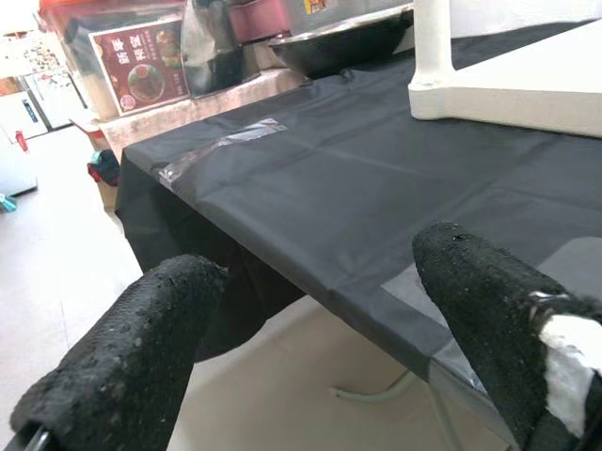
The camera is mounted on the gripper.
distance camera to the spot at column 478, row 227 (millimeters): 228
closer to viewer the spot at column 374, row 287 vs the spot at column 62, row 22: spot at column 374, row 287
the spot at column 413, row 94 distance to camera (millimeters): 436
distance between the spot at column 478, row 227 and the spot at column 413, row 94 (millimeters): 257
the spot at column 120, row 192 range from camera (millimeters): 675
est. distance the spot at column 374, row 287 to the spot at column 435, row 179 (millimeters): 130
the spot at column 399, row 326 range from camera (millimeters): 177
